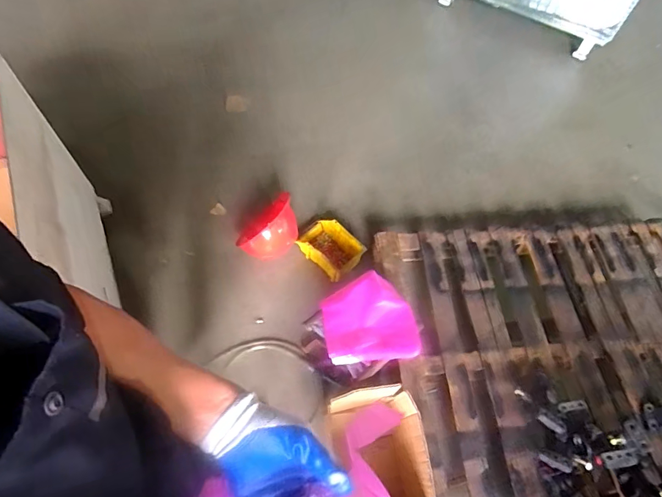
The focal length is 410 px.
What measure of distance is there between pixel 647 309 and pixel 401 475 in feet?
3.512

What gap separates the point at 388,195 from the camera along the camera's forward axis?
189.0 cm

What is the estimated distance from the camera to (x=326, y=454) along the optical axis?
395mm

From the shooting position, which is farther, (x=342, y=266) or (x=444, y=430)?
(x=342, y=266)

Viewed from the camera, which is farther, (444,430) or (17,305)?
(444,430)

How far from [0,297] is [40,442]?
7.8 centimetres

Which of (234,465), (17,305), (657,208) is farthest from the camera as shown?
(657,208)

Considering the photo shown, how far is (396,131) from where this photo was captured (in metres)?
2.098

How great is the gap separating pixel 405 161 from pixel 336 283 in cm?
77.7

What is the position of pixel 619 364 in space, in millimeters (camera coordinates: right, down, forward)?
(969, 389, 1389)

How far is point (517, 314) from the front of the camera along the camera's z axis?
155.0cm

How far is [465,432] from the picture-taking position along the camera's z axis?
1.262m

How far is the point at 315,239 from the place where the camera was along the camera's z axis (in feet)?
5.547

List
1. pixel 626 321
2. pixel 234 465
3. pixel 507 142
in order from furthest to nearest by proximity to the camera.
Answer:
pixel 507 142 > pixel 626 321 > pixel 234 465

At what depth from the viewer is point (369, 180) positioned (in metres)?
1.942

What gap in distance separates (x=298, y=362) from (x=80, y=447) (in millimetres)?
1194

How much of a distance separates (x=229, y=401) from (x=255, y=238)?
43.46 inches

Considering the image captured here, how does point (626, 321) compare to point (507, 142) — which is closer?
point (626, 321)

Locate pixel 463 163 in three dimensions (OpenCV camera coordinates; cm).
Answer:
(64.1, -41.2, 200.5)

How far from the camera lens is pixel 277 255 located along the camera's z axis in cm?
156.2

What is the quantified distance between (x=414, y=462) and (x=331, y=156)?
1.358 metres

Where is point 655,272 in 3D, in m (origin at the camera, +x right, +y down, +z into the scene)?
(1.231, 0.091, 1.570)

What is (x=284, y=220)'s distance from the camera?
1548mm
